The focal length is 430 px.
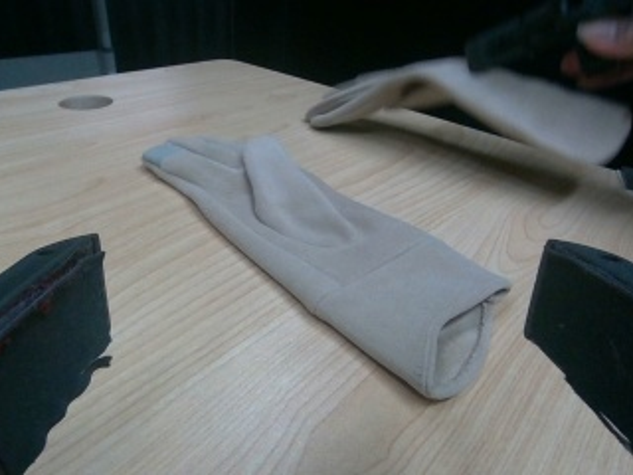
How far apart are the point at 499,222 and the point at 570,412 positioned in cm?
13.7

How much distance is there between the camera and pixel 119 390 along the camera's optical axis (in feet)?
0.478

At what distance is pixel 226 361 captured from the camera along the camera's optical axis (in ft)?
0.535

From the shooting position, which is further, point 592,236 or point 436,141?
point 436,141

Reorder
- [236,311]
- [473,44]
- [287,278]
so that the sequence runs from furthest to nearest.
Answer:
[473,44] → [287,278] → [236,311]

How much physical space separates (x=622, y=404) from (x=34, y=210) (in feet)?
0.887

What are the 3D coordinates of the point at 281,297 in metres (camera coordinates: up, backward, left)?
(-0.028, -0.197, 0.016)

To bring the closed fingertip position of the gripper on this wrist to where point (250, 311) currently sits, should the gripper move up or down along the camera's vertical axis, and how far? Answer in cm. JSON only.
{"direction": "down", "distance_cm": 2.5}

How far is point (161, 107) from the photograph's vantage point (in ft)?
1.330

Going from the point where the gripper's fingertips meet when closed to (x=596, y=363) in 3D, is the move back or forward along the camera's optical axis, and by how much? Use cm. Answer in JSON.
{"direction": "back", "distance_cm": 3.6}

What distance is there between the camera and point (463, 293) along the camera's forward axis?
0.702 ft

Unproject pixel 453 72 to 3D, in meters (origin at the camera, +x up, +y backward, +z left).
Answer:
(0.123, -0.329, -0.101)

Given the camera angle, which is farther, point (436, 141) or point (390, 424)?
point (436, 141)

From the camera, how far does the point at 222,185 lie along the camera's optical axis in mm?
283

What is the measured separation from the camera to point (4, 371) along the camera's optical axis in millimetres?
57

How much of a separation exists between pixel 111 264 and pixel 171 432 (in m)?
0.099

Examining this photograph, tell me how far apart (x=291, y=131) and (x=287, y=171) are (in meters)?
0.106

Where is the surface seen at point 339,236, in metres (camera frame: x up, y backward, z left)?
(0.001, -0.244, -0.012)

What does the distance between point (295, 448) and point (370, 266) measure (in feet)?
0.354

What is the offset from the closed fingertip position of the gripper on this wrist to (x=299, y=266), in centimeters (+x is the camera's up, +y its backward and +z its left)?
(-0.7, -10.3, 0.8)

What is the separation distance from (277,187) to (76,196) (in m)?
0.125

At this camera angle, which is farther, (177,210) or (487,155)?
(487,155)

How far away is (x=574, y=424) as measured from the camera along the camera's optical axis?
15.9cm

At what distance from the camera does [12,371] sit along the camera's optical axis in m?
0.059

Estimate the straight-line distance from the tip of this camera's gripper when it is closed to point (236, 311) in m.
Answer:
0.084

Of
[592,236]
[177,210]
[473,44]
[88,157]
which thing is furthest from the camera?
[473,44]

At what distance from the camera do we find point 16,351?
5.9 centimetres
